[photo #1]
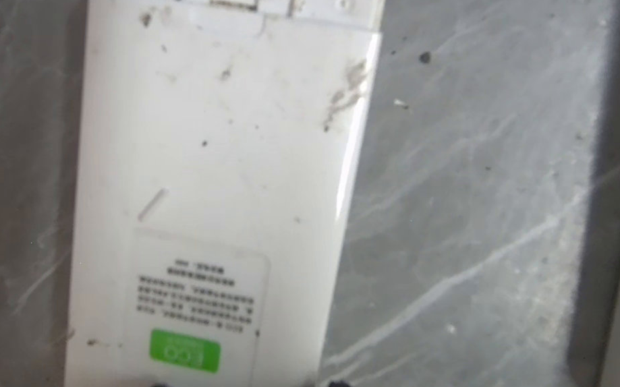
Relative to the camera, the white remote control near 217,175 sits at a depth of 8 centimeters.
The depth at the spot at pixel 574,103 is 10 centimeters.
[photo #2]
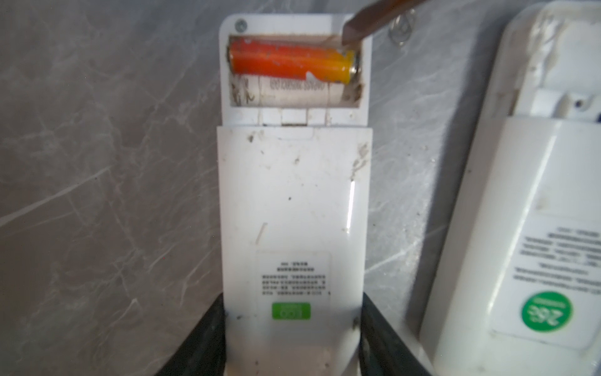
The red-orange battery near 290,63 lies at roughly 7 centimeters from the camera.
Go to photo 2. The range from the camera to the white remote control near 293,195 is 8 centimeters.
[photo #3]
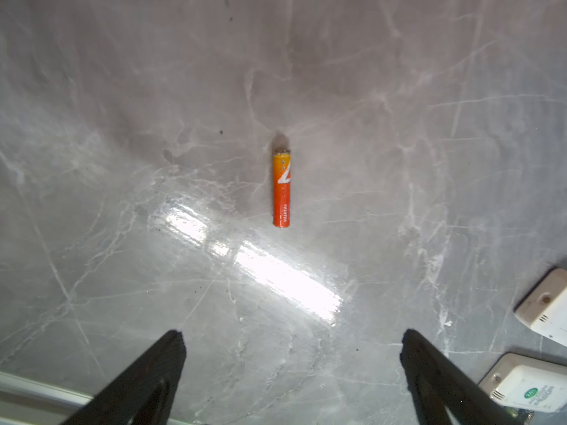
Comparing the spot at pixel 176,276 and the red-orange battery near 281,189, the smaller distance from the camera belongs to the red-orange battery near 281,189.
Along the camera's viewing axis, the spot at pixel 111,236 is 14 centimeters out.
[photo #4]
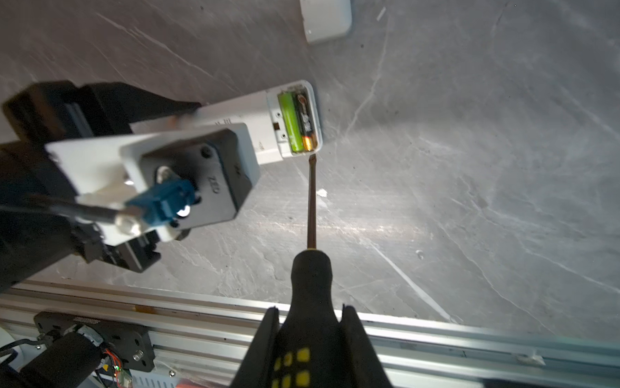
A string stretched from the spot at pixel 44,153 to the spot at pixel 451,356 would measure 35 centimeters.
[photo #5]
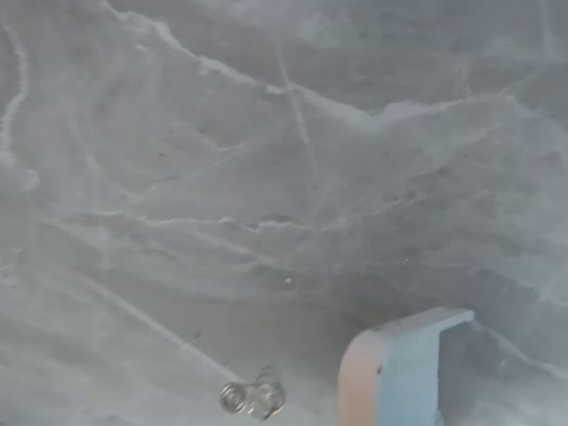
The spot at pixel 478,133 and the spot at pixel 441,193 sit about 2 centimeters from each other.
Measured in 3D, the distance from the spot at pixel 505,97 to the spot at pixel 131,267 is 11 centimeters.
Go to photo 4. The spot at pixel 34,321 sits 37 centimeters from the camera.
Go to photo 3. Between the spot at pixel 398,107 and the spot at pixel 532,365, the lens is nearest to the spot at pixel 398,107.
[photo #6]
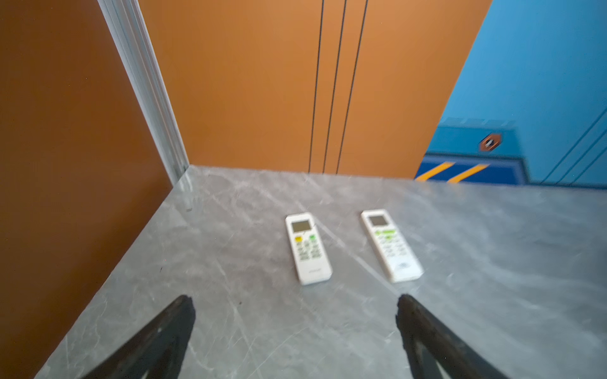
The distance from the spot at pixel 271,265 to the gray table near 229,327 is 10 centimeters.
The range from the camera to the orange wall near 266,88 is 45 centimeters.
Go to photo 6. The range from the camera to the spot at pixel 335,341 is 29 centimeters.
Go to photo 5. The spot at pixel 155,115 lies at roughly 14 centimeters from the camera.
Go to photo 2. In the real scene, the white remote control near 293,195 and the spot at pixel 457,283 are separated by 7 centimeters, point to point.
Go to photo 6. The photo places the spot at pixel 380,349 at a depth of 28 centimeters.
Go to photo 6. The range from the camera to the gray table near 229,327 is 30 centimeters.
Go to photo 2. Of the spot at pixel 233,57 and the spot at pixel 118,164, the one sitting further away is the spot at pixel 118,164.
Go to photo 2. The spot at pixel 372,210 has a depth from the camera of 9 centimeters.
